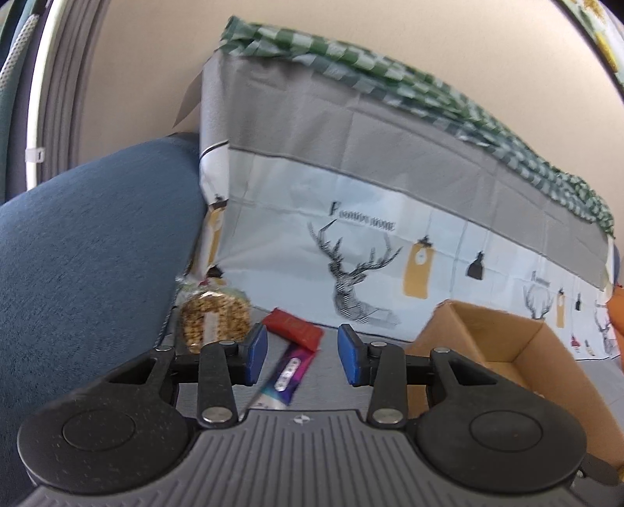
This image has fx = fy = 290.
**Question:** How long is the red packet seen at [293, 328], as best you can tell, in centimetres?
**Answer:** 8.0

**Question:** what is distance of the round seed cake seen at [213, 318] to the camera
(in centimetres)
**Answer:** 28.8

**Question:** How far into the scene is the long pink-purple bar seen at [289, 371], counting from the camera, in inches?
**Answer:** 12.6

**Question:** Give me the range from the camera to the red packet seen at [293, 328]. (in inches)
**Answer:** 14.8

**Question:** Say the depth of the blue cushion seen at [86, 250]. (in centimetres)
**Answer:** 15.8

